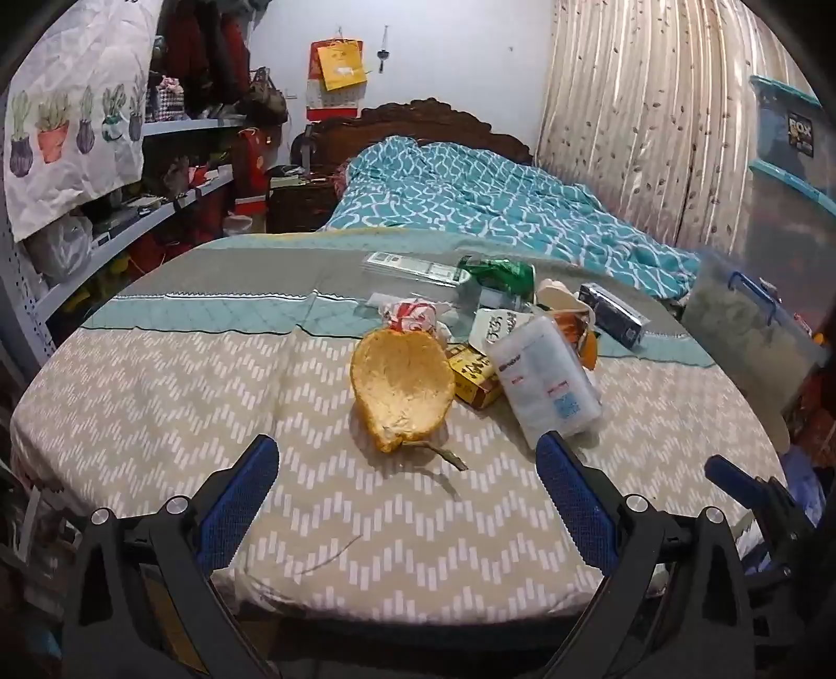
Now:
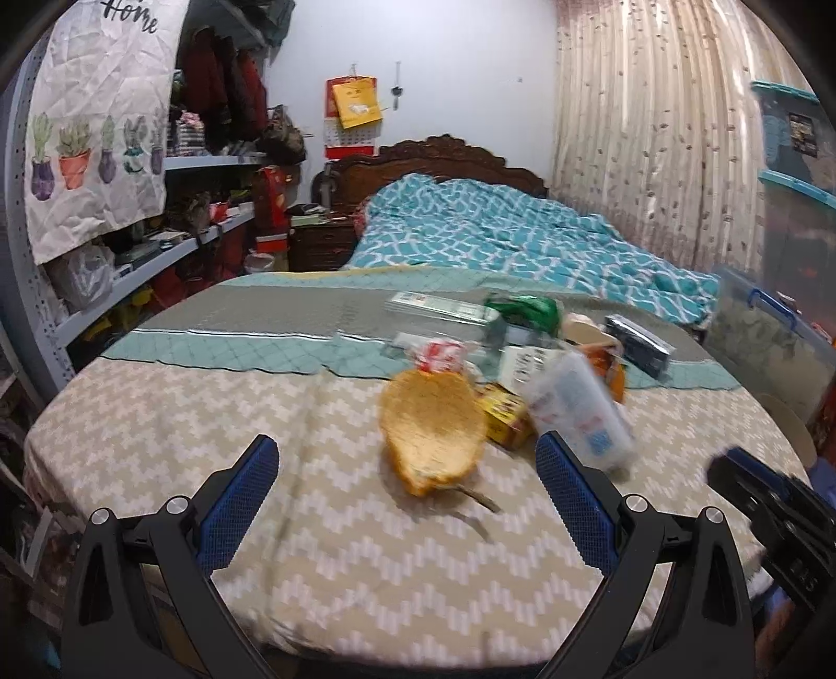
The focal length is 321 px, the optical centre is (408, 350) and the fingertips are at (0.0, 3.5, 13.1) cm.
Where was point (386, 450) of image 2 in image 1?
[357, 407]
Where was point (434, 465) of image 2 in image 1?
[404, 422]
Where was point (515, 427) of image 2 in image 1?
[484, 387]
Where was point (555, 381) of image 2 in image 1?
[525, 344]
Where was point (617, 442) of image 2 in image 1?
[584, 407]
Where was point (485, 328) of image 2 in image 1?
[457, 290]
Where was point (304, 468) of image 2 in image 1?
[278, 426]
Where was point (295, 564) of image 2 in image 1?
[271, 521]
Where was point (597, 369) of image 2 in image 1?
[567, 334]
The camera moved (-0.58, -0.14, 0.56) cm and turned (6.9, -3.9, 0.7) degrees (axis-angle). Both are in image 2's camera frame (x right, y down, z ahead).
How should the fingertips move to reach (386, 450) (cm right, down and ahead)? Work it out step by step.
Same point in image 1: (357, 407)
Lens distortion: small
With the camera's turn undone = (357, 407) rotated by (-6.9, 3.9, -0.7) degrees = (379, 448)
Parallax in x = 379 - 386 = -7 px, too small to triangulate
Depth by eye ≈ 25.1 cm
Right of the camera ≈ -1.8 cm
Down from the camera ≈ 8.1 cm
From the fingertips = (right, down, depth) - fingertips = (-1.8, 8.1, 25.1) - (0.0, 3.5, 13.1) = (-1.8, 4.6, 12.0) cm
Is that point where the fingertips would close? no
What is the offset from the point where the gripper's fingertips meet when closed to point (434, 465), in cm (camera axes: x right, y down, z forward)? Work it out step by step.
Same point in image 1: (404, 422)
Lens distortion: small
With the camera's turn undone = (404, 422) rotated by (-6.9, 3.9, -0.7) degrees = (427, 464)
Parallax in x = 427 - 434 = -7 px, too small to triangulate
Depth by eye ≈ 21.0 cm
Right of the camera ≈ 1.8 cm
Down from the camera ≈ 7.9 cm
From the fingertips = (right, down, depth) - fingertips = (1.8, 7.9, 21.0) - (0.0, 3.5, 13.1) = (1.8, 4.4, 7.9) cm
Is that point where the fingertips would close? no
